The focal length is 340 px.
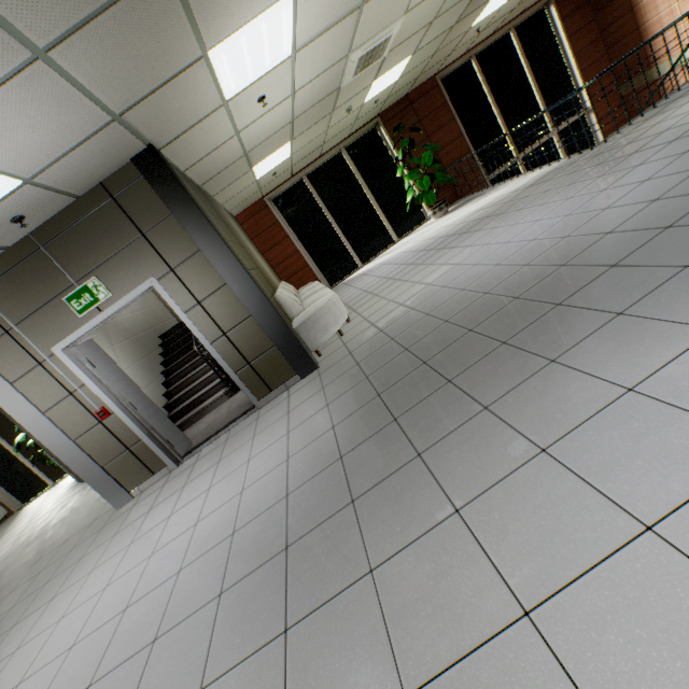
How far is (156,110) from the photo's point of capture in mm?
3414

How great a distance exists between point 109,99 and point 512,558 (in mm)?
4201

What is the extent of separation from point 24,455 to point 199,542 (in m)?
11.9

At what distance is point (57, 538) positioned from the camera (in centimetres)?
541

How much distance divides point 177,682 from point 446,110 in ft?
41.3

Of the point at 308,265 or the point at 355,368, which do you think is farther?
the point at 308,265

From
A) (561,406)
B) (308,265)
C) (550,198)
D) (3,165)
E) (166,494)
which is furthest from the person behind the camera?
(308,265)

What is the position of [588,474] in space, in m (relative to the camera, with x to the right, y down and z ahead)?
(1.01, 0.54, 1.42)

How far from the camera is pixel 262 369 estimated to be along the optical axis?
4703 millimetres

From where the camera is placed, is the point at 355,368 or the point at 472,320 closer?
the point at 472,320

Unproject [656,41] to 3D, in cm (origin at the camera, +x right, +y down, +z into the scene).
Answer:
(838, -815, 927)

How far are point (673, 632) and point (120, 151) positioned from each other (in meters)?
5.09

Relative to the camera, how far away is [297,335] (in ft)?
16.0

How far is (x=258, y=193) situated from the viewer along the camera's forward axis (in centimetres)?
920

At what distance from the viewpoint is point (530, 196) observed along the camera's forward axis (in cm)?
579

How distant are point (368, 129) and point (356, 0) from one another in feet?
21.6

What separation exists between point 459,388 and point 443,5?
22.2 ft

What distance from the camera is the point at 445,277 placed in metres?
4.84

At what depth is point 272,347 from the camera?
183 inches

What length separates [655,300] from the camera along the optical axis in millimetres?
2025

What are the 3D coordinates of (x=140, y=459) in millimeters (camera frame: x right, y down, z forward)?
(-2799, 1573, 4727)

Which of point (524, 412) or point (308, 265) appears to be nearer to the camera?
point (524, 412)

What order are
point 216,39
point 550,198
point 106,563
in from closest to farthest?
point 216,39 → point 106,563 → point 550,198
